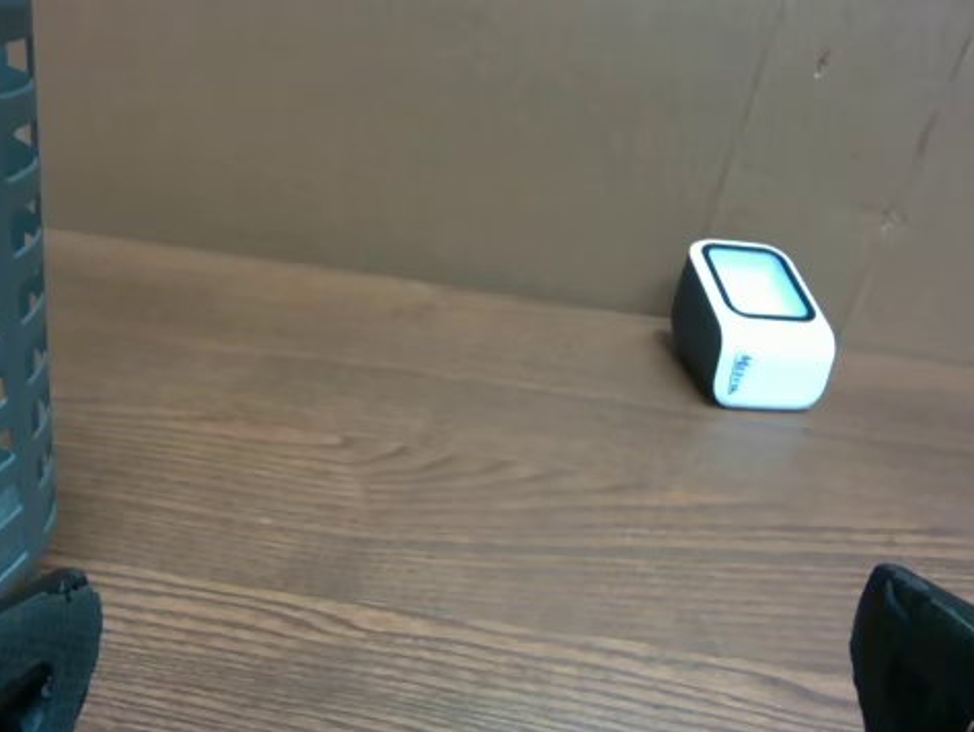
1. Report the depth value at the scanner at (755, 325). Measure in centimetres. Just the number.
47.0
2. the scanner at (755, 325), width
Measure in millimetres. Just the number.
115
